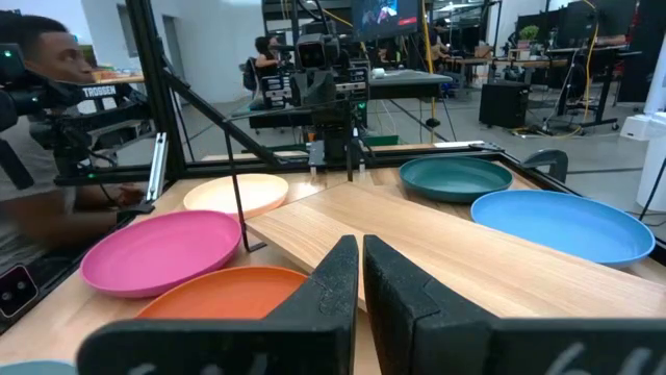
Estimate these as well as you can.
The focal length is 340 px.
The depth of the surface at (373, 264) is 9 centimeters.
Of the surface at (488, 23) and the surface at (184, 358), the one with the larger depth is the surface at (488, 23).
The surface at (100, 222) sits 58 centimeters from the camera.
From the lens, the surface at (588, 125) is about 404 centimeters away.
